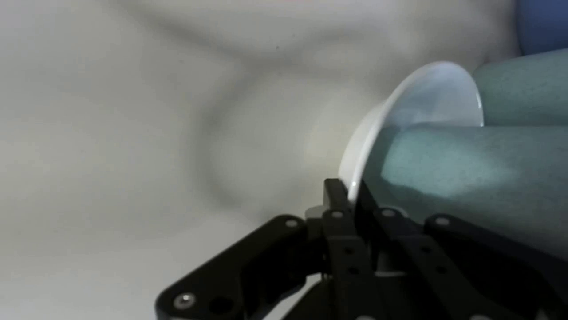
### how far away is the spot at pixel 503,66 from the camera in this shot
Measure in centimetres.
24.9cm

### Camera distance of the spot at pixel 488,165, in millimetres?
135mm

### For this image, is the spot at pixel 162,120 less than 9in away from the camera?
Yes

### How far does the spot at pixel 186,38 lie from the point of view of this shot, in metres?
0.125m

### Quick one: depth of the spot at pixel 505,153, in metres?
0.133m

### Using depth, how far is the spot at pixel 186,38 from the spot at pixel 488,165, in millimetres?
132mm

